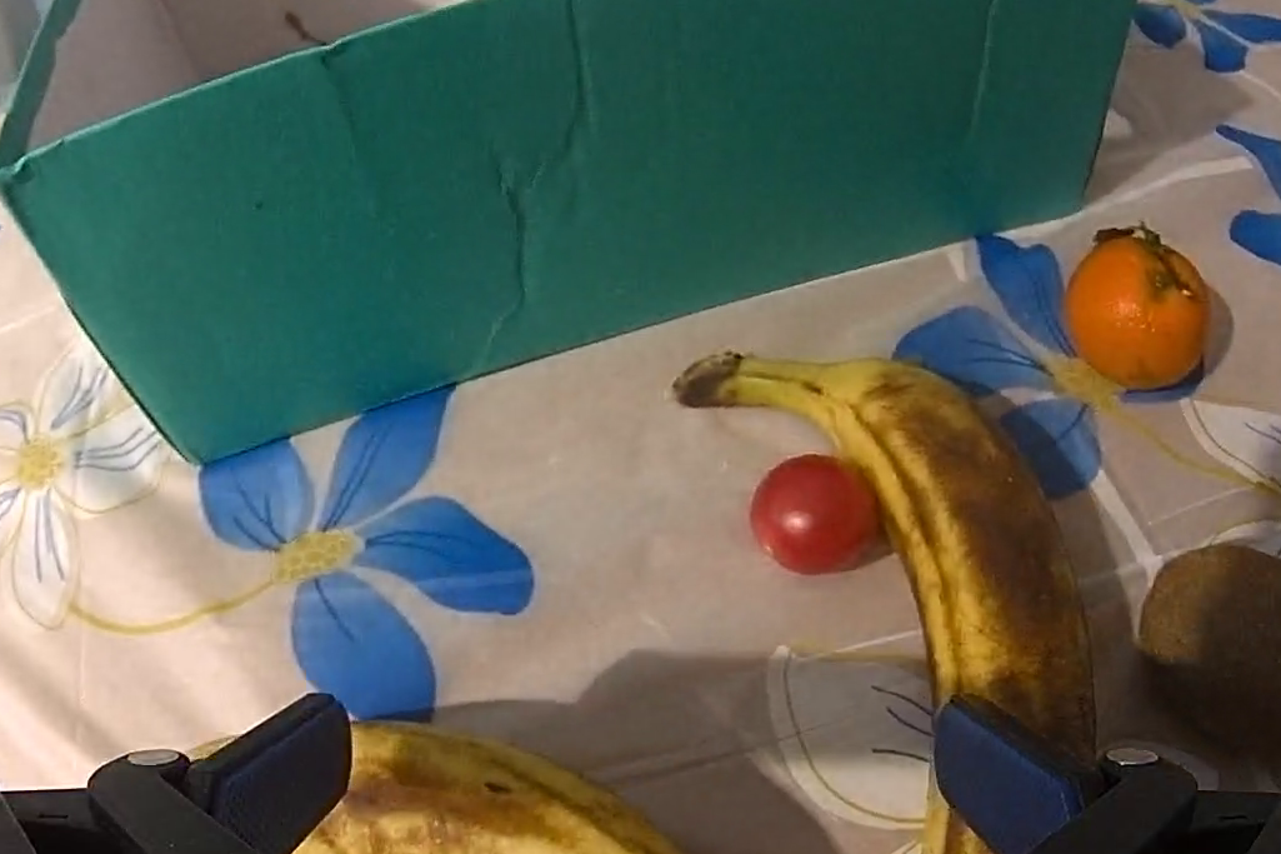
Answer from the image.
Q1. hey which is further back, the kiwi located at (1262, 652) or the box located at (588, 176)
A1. I'd go with the box.

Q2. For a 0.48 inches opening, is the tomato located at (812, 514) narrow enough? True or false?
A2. False.

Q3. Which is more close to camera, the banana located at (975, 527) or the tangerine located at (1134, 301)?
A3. The banana is nearer.

